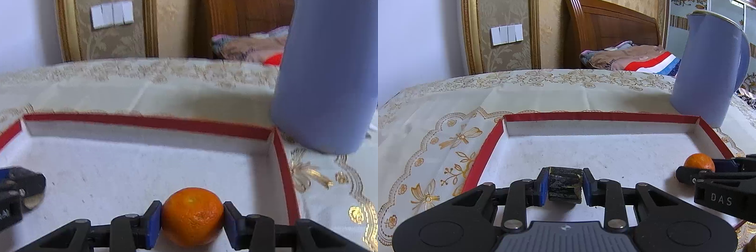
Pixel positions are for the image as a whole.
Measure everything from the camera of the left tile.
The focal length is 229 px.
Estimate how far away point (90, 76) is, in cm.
43.7
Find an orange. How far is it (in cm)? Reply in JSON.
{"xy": [193, 221], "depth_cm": 12.0}
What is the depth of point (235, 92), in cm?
36.7
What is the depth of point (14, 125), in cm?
23.4
